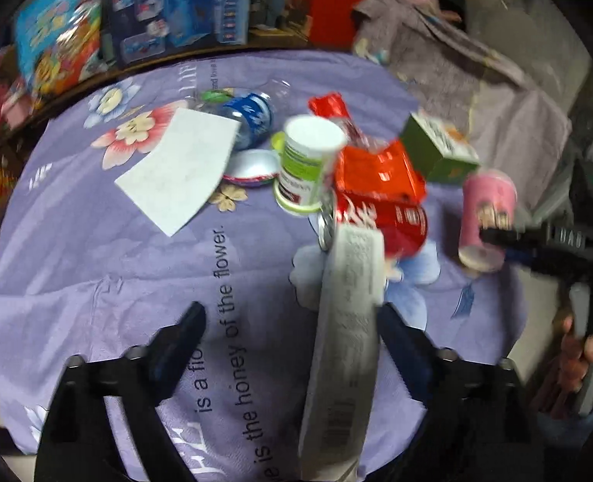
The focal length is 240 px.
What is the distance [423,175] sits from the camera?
292mm

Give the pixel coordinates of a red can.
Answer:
(405, 224)

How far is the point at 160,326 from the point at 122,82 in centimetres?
51.4

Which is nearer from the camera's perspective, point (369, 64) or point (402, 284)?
point (402, 284)

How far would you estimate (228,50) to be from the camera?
541 millimetres

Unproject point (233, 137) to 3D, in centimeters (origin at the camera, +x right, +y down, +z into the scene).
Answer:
(-6.2, -10.3, 21.5)

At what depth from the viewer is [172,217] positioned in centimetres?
21.0

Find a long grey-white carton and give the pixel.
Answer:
(347, 339)

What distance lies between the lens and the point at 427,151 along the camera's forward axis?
0.893 feet

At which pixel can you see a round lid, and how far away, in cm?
(255,169), 24.0 cm

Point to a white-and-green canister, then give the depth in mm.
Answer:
(309, 162), 179 mm

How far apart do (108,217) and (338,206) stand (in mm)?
241

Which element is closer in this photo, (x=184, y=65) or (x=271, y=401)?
(x=271, y=401)

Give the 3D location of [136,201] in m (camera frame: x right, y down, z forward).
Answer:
(-0.174, -0.043, 0.213)

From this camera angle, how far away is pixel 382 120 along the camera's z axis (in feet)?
1.214

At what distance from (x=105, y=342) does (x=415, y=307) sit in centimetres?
28.9

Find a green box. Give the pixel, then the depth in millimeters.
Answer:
[436, 146], 253 millimeters

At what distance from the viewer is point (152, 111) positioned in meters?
0.273

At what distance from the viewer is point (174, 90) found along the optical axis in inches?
13.66

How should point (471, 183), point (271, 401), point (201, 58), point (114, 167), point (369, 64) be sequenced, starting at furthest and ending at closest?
point (201, 58)
point (369, 64)
point (114, 167)
point (471, 183)
point (271, 401)

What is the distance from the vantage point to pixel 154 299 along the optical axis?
0.562ft

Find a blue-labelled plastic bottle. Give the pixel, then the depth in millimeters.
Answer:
(251, 115), 236 millimeters

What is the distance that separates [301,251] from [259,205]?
0.065 m
